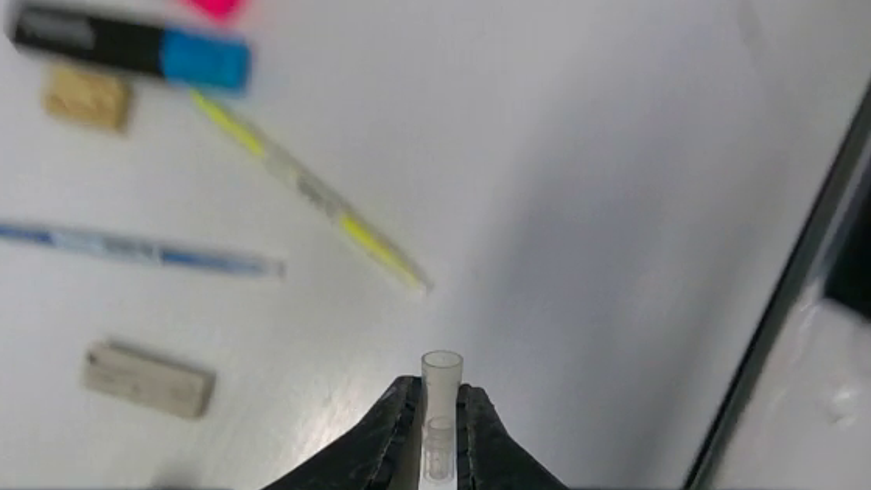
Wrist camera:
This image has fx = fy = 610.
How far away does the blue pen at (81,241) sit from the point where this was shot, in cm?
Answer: 27.7
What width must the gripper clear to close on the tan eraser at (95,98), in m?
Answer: 0.023
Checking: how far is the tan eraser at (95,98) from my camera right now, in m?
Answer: 0.272
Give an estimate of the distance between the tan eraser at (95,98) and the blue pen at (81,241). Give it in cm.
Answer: 6.5
